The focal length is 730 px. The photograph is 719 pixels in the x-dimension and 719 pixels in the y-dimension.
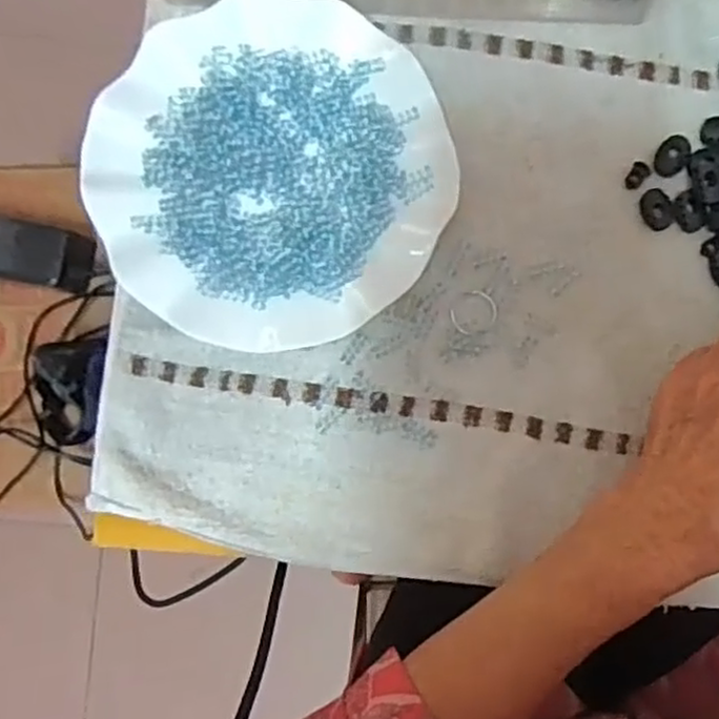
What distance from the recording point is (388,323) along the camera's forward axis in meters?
0.40

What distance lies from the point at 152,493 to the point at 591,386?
0.24m

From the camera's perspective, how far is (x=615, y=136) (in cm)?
38.5

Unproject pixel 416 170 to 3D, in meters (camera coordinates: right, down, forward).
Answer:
(0.033, -0.099, 0.390)

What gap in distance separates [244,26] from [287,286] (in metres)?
0.14

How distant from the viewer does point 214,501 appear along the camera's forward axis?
16.12 inches

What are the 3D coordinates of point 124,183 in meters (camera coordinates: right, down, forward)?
(-0.116, -0.091, 0.415)

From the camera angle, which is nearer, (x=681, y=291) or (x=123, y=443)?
(x=681, y=291)

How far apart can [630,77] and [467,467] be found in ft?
0.76

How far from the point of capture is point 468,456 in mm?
385

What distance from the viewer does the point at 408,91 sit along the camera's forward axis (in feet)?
1.29

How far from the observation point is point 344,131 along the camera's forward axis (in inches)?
16.00

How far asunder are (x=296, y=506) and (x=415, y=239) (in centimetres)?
15.6

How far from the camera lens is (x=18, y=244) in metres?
0.79

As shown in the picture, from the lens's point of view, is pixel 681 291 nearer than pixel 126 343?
Yes

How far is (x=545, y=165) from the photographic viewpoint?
390 mm

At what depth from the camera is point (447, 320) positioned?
1.296 feet

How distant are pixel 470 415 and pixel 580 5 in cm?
23.6

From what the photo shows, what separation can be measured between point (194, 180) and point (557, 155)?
19.5 cm

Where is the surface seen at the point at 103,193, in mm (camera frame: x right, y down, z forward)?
(-126, -85, 413)
